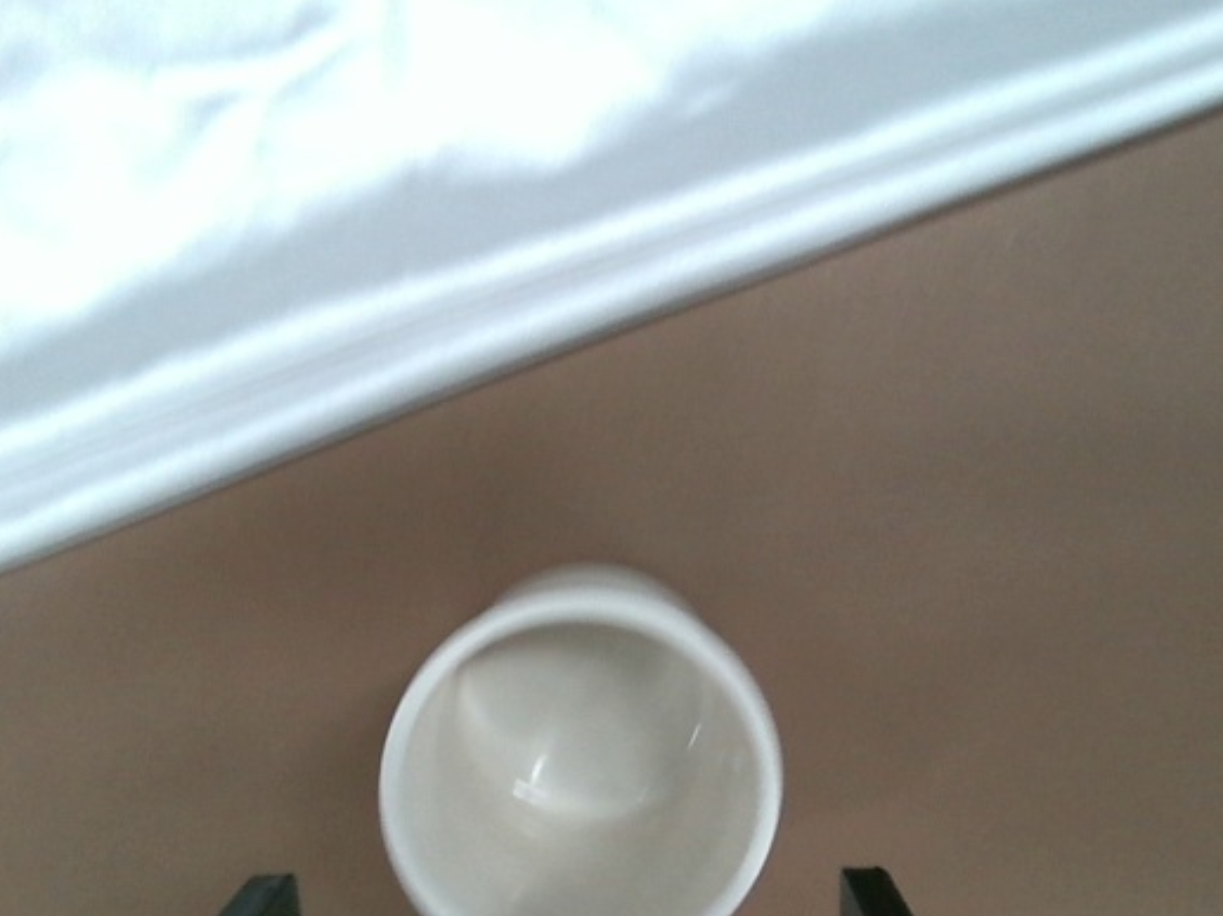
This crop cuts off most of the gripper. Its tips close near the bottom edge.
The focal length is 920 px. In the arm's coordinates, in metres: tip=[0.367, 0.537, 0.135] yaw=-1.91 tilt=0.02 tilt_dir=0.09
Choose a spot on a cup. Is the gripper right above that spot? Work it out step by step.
Cup: at (583, 782)
Going straight down, the gripper lands at: (598, 695)
Offset right in the picture ≈ -0.005 m
Offset up in the picture ≈ -0.030 m
Picture right, in the arm's axes = (cos(yaw), sin(yaw)) = (cos(-1.91), sin(-1.91)) = (-0.333, -0.943)
Picture up, in the arm's axes = (-sin(yaw), cos(yaw)) = (0.943, -0.333)
Move = offset right * picture right + offset up * picture up = -0.005 * (-0.333, -0.943) + (-0.030) * (0.943, -0.333) = (-0.027, 0.015) m
Target = tip + move = (0.367, 0.537) + (-0.027, 0.015) = (0.340, 0.552) m
Distance to move = sqrt((-0.027)^2 + 0.015^2) = 0.031 m
Lined up (within 0.02 m)? 0.031 >= 0.02, so no
